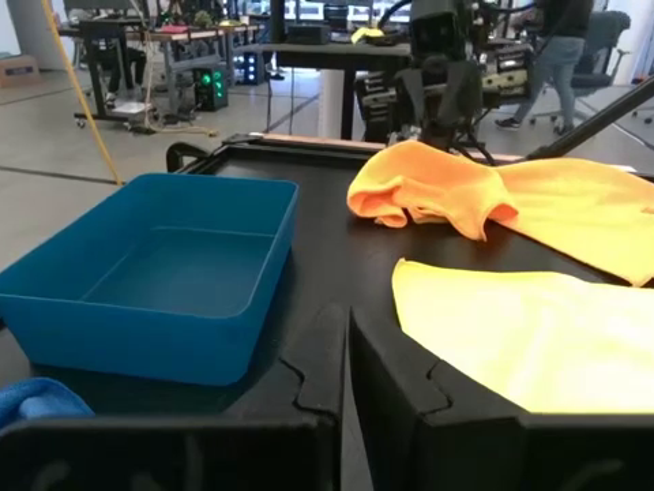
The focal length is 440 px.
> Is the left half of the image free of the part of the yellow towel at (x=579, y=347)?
yes
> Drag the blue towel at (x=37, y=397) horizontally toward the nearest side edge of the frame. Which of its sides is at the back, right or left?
right
